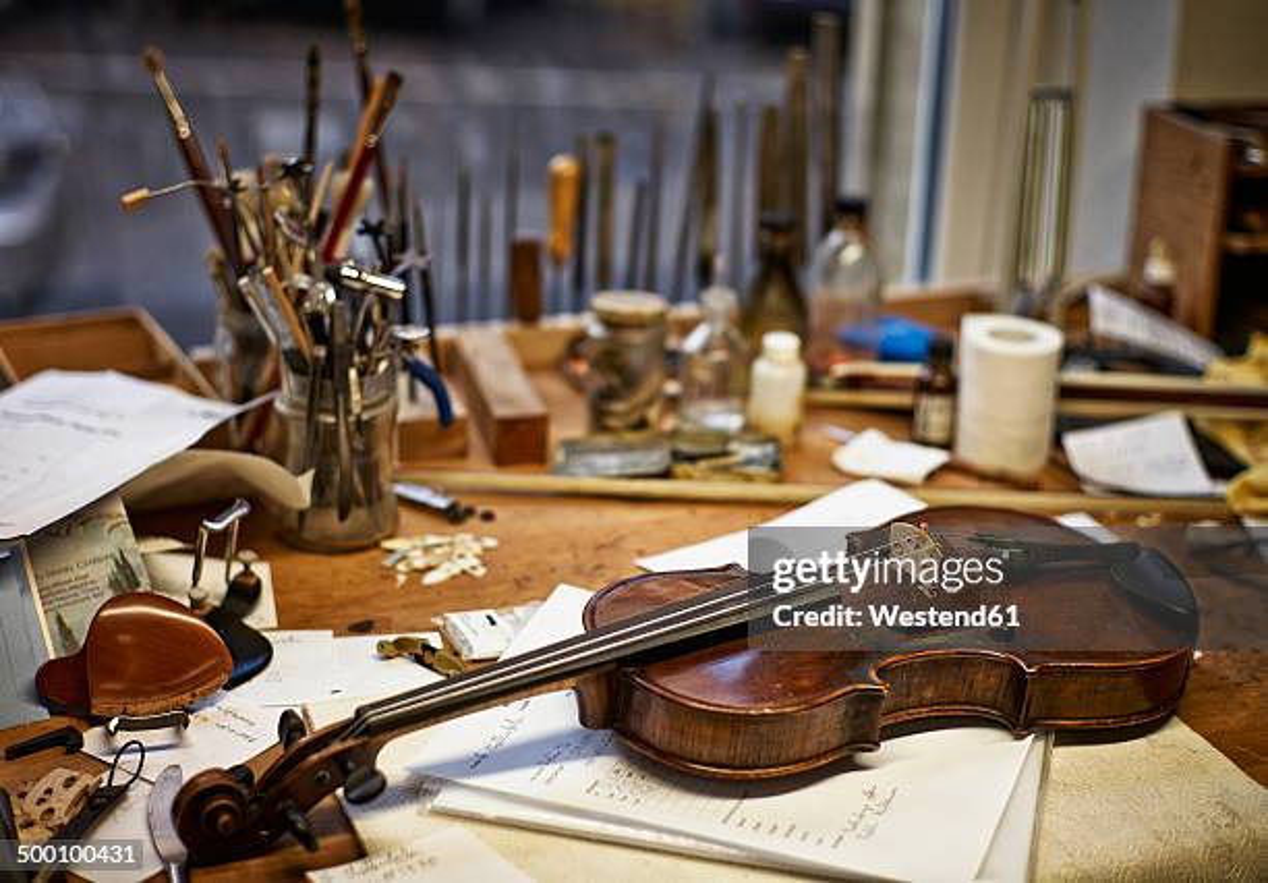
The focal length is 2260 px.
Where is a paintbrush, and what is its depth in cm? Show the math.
Pixel: (193, 158)
Edges: (148, 46), (239, 272)
Span in the image = √((239 − 148)² + (272 − 46)²) = 244 px
Physical span ≈ 15.0 cm
Distance from the camera = focal length × physical span / span in the image = 2260 × 15.0 / 244 = 138.9 cm
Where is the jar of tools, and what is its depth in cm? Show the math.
Pixel: (332, 411)
Edges: (315, 285), (351, 548)
Span in the image = √((351 − 315)² + (548 − 285)²) = 265 px
Physical span ≈ 16.0 cm
Distance from the camera = focal length × physical span / span in the image = 2260 × 16.0 / 265 = 136.5 cm
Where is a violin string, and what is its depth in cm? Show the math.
Pixel: (589, 643)
Edges: (344, 734), (908, 539)
Span in the image = √((908 − 344)² + (734 − 539)²) = 597 px
Physical span ≈ 29.7 cm
Distance from the camera = focal length × physical span / span in the image = 2260 × 29.7 / 597 = 112.4 cm
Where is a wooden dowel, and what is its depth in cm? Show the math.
Pixel: (796, 494)
Edges: (398, 475), (1225, 506)
Span in the image = √((1225 − 398)² + (506 − 475)²) = 828 px
Physical span ≈ 54.1 cm
Distance from the camera = focal length × physical span / span in the image = 2260 × 54.1 / 828 = 147.7 cm
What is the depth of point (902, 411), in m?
1.655
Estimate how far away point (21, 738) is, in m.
1.188
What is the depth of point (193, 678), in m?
1.209
